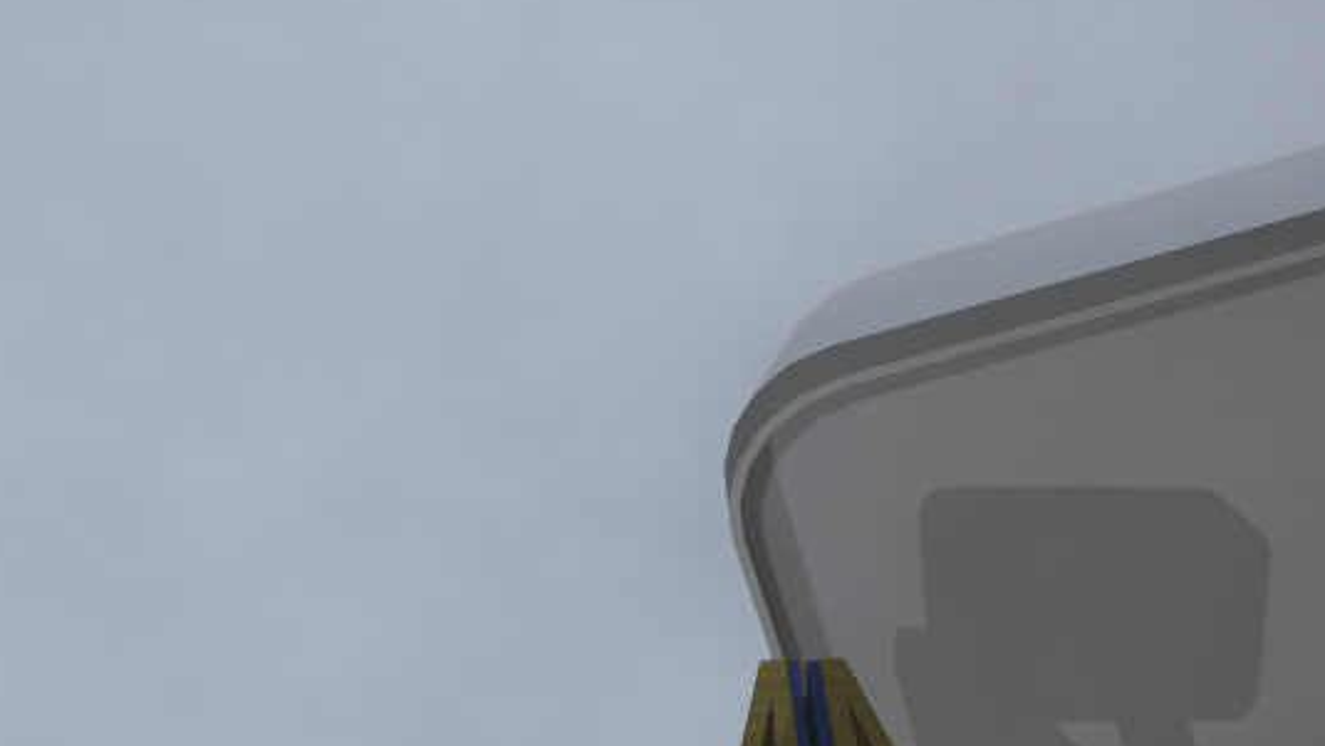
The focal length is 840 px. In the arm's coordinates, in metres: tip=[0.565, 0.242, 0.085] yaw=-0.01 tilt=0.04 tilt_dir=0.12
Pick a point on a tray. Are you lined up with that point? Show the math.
Tray: pixel (1162, 541)
Where the gripper would land: (748, 393)
Gap right in the image: about 0.093 m
Gap up in the image: about -0.040 m
Image right, in the arm's axes = (cos(yaw), sin(yaw)) = (cos(-0.01), sin(-0.01)) = (1.000, -0.010)
Image up, in the arm's axes = (-sin(yaw), cos(yaw)) = (0.010, 1.000)
Move = gap right * image right + gap up * image up = 0.093 * (1.000, -0.010) + (-0.040) * (0.010, 1.000) = (0.093, -0.041) m
New position = tip + move = (0.565, 0.242) + (0.093, -0.041) = (0.658, 0.201) m
Distance to move = sqrt(0.093^2 + (-0.041)^2) = 0.102 m
Lined up (within 0.02 m)? 0.102 >= 0.02, so no
